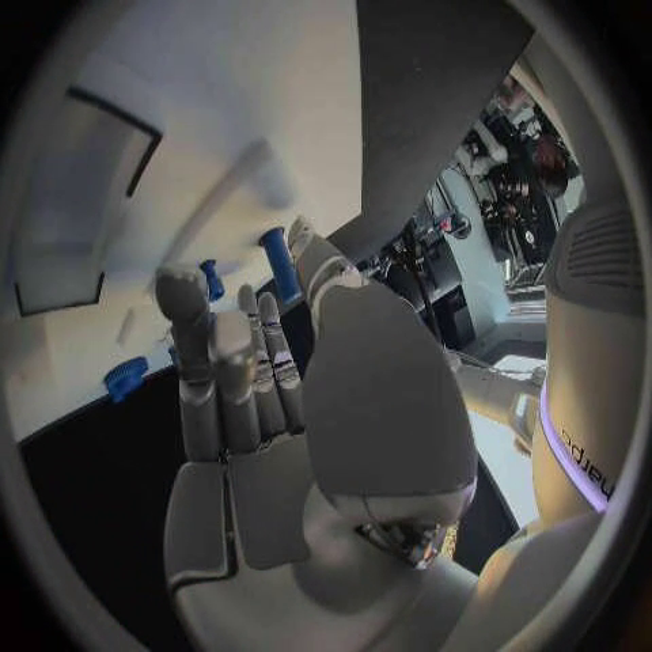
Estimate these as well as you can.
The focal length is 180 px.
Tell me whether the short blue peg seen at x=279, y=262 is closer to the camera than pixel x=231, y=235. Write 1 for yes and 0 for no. 0
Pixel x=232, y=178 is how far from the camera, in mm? I'd say 69 mm.
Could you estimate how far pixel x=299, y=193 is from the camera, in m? 0.11 m or so.
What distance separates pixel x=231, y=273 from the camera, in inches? That's 6 in.
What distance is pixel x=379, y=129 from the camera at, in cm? Around 9 cm.
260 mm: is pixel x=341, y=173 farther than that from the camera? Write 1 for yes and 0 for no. 0
